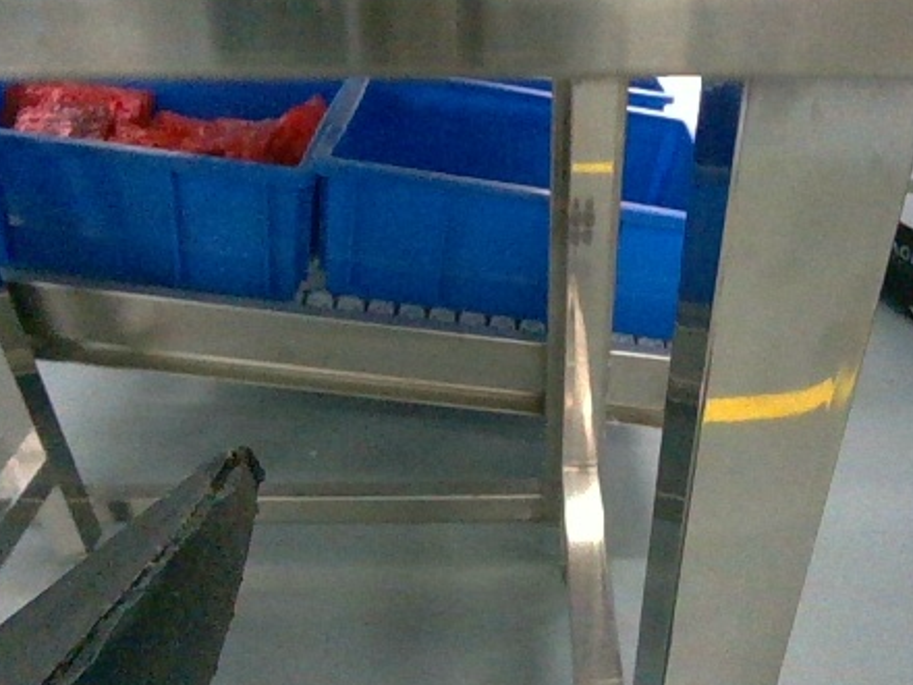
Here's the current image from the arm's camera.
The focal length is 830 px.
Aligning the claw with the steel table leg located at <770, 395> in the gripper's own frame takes 2 inches to the right and 2 inches down.
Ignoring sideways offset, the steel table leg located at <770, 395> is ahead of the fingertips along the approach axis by 3 inches.
